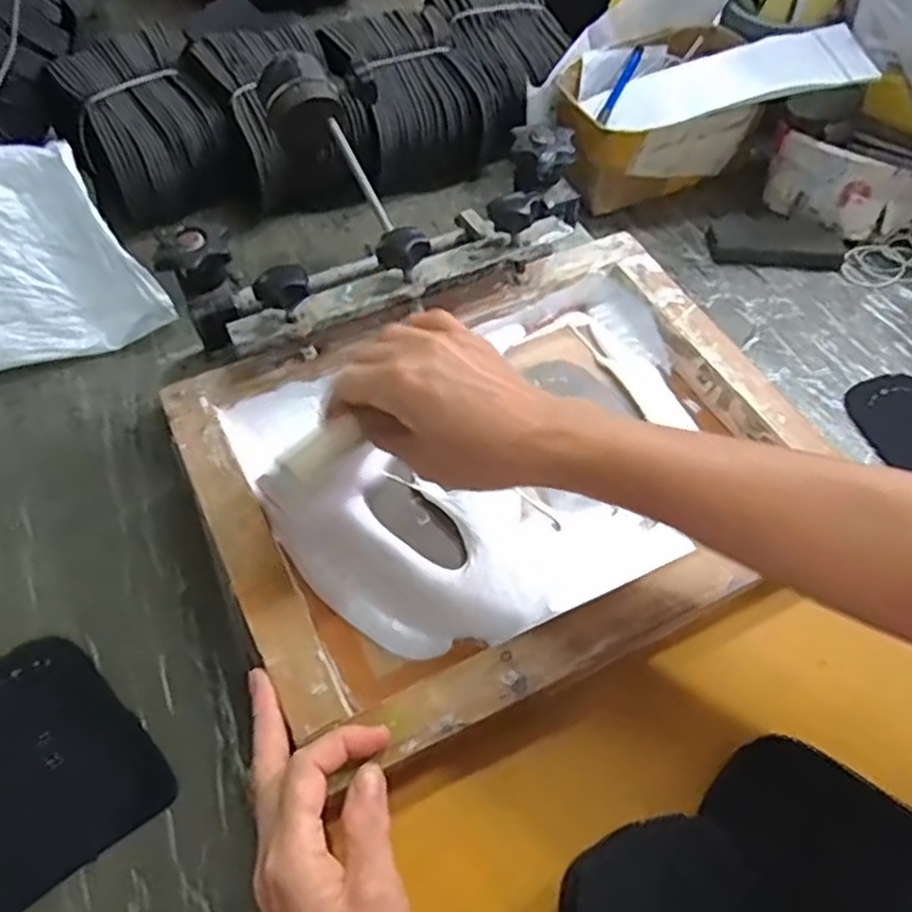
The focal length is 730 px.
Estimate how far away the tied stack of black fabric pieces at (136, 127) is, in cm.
67.1
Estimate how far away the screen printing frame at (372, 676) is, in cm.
44.9
